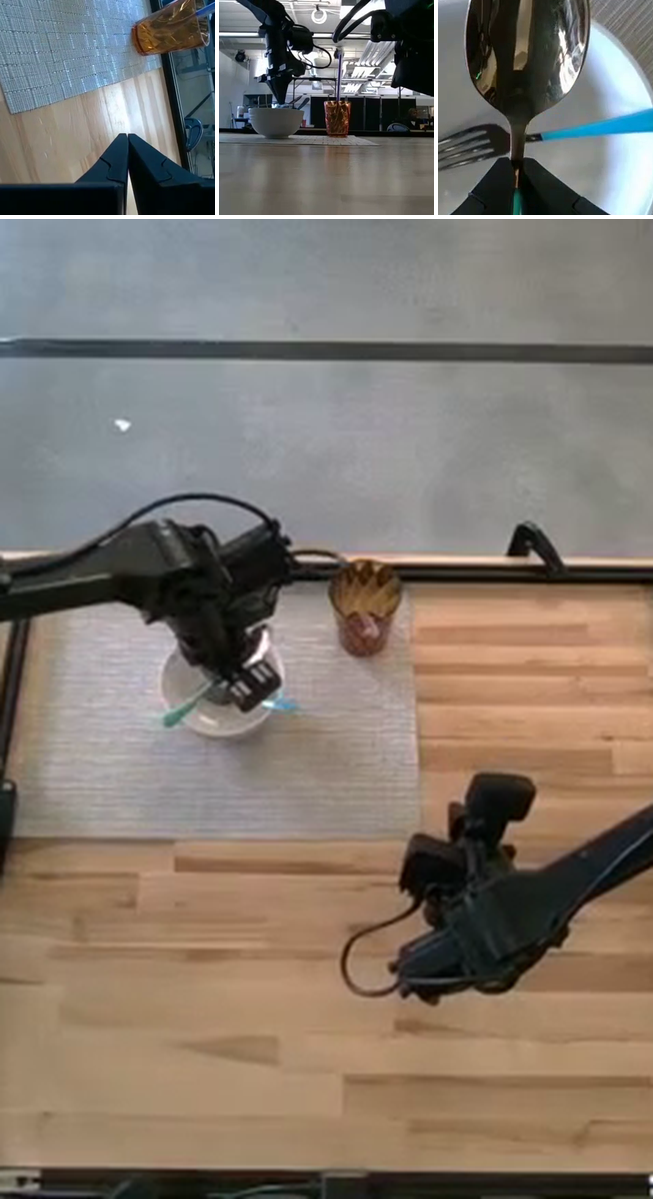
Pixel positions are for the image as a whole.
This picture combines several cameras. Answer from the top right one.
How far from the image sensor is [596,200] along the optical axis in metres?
0.215

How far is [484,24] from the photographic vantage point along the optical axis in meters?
0.093

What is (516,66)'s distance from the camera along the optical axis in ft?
0.316

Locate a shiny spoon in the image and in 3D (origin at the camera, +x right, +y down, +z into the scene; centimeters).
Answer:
(529, 28), at (-0.6, -2.5, 9.5)

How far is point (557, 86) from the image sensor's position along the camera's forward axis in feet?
0.325

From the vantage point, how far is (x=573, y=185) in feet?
0.695

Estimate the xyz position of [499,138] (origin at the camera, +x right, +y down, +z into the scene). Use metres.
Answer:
(-0.029, 0.020, 0.187)

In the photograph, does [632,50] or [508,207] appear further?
[632,50]

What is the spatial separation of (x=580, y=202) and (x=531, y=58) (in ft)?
0.154

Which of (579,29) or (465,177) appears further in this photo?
(465,177)

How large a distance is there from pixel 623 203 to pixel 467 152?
10.8 cm

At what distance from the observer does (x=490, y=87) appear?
0.096 m

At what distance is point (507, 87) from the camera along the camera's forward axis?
9.7cm

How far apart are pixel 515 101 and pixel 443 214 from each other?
0.138 meters

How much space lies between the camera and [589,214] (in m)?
0.067

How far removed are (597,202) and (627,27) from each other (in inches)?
4.67

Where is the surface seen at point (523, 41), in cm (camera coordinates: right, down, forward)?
(-0.7, -2.1, 9.5)

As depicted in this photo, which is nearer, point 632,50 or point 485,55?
point 485,55
